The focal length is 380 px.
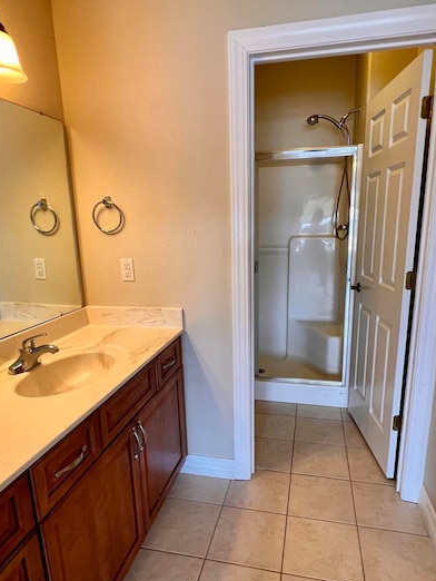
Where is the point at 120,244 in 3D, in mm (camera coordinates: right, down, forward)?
(-483, -222, 1897)

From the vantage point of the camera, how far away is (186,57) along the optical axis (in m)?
1.70

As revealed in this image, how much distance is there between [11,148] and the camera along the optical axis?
1.59 meters

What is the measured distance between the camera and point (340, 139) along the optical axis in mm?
3014

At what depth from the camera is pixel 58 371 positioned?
1.52 meters

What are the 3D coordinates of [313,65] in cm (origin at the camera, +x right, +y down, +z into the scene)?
(72, -169, 296)

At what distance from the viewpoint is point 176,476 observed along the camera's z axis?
1.88 m

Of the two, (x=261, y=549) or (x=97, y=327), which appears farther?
(x=97, y=327)

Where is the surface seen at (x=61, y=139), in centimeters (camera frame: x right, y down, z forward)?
(-74, -70, 184)

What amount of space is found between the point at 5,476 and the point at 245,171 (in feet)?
4.63

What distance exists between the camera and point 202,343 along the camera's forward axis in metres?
1.89

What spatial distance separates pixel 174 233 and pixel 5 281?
75 cm

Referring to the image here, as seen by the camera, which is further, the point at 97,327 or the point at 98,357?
the point at 97,327

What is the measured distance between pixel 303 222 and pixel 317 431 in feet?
5.54

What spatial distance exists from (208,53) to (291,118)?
5.09 feet

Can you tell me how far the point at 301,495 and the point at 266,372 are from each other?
1201 millimetres

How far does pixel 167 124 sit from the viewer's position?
1758mm

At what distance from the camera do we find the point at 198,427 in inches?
78.4

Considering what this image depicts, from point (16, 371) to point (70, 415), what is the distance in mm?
493

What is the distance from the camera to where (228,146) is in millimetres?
1701
